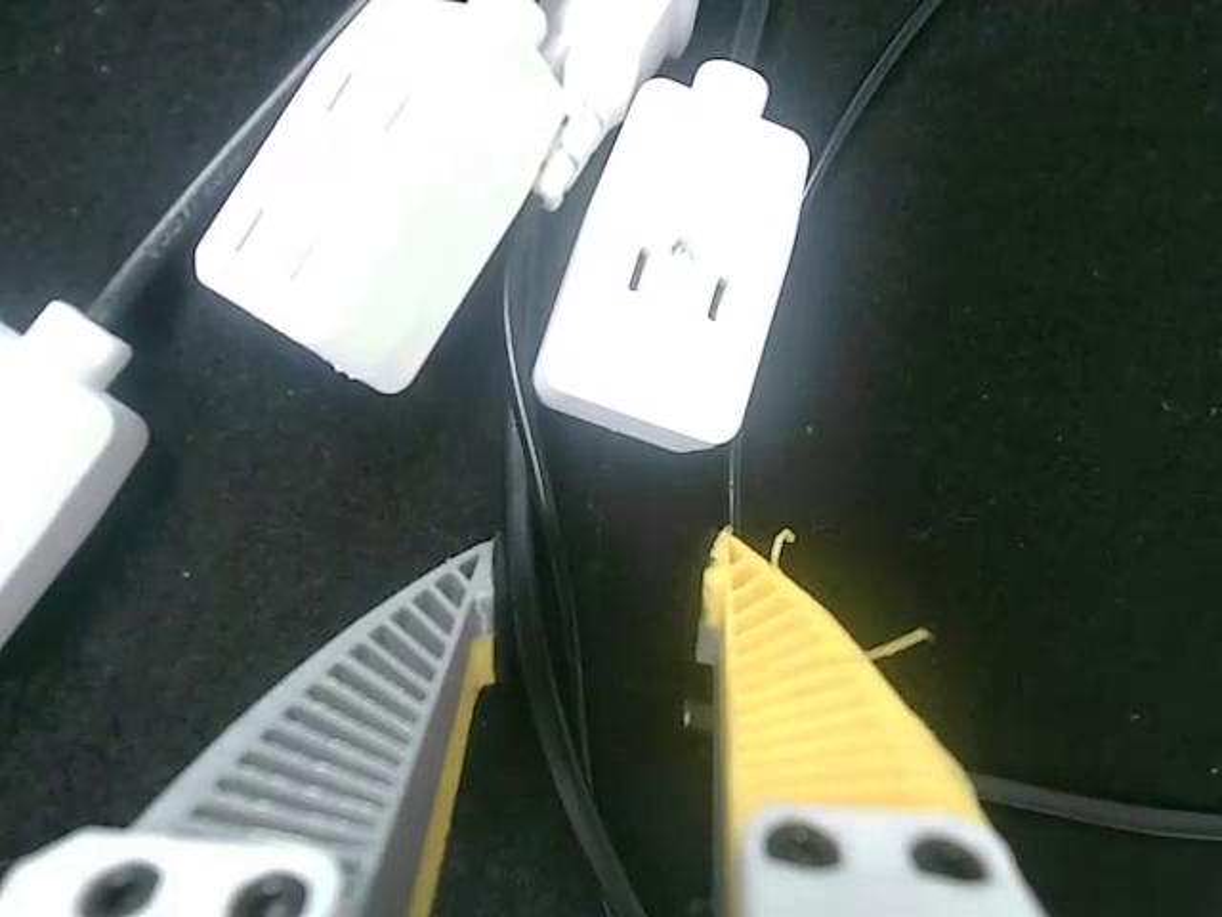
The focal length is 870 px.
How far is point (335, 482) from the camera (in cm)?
13.8
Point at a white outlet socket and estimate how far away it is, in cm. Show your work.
Location: (673, 258)
Edges: (624, 435), (746, 67)
Span in pixels = √((746 - 624)² + (435 - 67)²) = 388 px
True span ≈ 5.9 cm
Distance = focal length × true span / span in pixels = 870 × 5.9 / 388 = 13.2 cm
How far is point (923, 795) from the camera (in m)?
0.082
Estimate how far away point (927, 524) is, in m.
0.152
